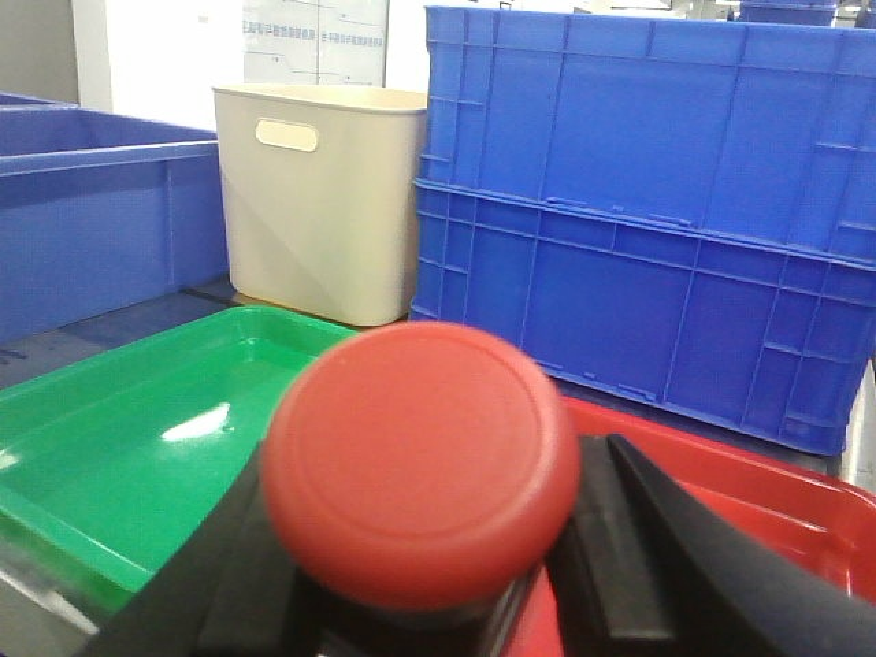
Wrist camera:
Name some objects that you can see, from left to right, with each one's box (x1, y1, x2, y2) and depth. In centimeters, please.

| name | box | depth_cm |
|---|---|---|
| blue plastic crate | [0, 107, 227, 344] | 67.6 |
| green tray | [0, 307, 355, 610] | 47.3 |
| blue plastic crate | [0, 93, 68, 108] | 99.3 |
| beige plastic bin | [214, 83, 426, 326] | 68.8 |
| blue plastic crate | [411, 181, 876, 454] | 55.0 |
| blue plastic crate | [422, 7, 876, 264] | 52.2 |
| red tray | [505, 398, 876, 657] | 46.2 |

